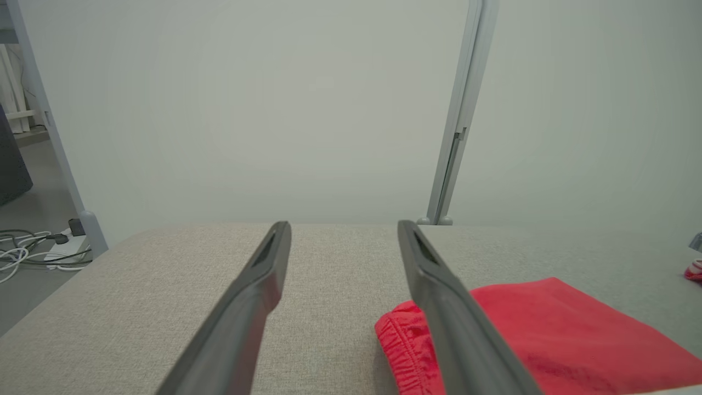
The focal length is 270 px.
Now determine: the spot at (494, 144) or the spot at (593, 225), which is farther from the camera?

spot at (593, 225)

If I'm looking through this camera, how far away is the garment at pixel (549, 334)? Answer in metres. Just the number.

0.209

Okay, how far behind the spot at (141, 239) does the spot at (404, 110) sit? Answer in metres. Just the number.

0.258

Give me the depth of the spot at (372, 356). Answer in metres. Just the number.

0.239

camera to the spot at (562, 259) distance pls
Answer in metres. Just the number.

0.400

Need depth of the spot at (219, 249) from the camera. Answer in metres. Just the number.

0.389

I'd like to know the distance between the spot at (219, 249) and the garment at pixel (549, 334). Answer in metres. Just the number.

0.396

